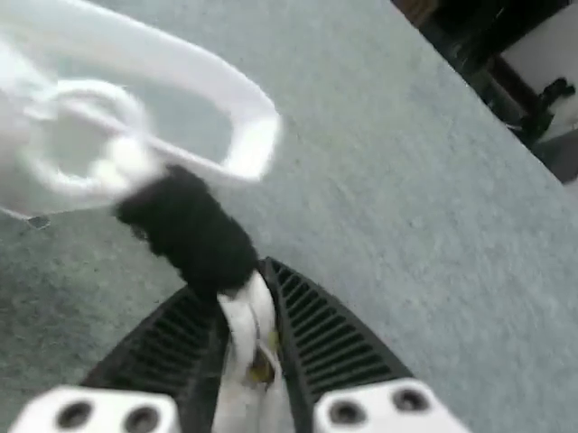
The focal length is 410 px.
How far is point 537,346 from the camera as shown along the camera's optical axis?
0.384m

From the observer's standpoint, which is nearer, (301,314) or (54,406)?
(54,406)

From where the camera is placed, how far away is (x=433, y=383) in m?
0.336

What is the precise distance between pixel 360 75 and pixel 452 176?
13.7cm

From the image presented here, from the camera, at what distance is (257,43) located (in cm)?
37.8

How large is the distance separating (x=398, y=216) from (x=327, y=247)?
3.18 inches

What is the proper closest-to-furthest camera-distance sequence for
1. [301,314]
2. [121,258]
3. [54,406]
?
[54,406], [301,314], [121,258]

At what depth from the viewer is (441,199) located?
15.65 inches

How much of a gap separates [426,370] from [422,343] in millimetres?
21

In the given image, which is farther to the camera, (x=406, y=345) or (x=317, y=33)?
(x=317, y=33)

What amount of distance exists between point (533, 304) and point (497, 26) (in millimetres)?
1544

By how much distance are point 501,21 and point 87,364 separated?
1807 millimetres

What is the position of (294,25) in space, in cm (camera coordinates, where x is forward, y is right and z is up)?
(40.0, 1.0, 18.2)

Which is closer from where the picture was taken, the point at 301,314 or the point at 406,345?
the point at 301,314

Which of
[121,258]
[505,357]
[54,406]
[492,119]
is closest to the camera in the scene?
[54,406]

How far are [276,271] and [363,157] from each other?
277 mm

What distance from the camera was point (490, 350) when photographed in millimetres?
365

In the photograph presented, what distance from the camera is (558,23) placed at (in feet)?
4.800

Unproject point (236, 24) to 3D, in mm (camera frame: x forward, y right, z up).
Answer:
(377, -44, 172)

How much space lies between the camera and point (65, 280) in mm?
268

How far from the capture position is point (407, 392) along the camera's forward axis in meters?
0.078

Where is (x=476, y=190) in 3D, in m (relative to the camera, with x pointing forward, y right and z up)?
(0.417, 0.194, 0.022)

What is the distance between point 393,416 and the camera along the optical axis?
7.2 centimetres
